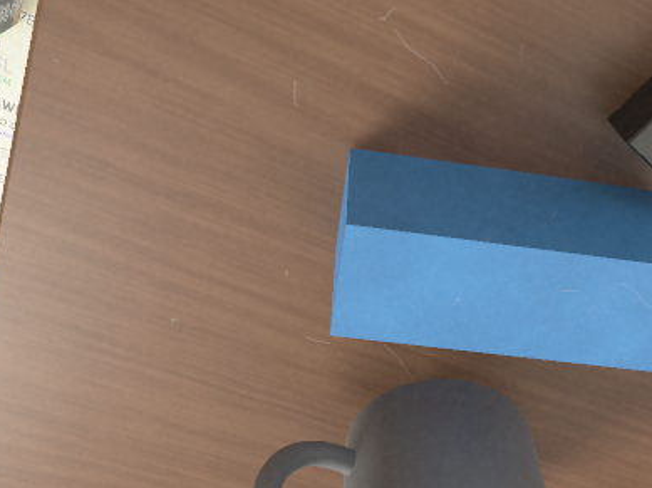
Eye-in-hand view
(1) If you stretched a string from point x=369, y=166 straight to point x=191, y=284, how long would it be, in centimeters? Just the number.
Solution: 8.3
(2) If you stretched a string from point x=634, y=81 straight to point x=52, y=77, how long would it be, in centimeters? Just the number.
Solution: 17.8
(3) If you stretched a string from point x=188, y=210 straight to point x=131, y=180, how long would it be, in centimeters? Just the number.
Solution: 2.0
(4) How far is point x=52, y=77 from me, looking through this camera, in centimeters? Just the number.
Solution: 23.0
(5) Camera distance of point x=634, y=81, in centimeters? Just the number.
Solution: 22.0
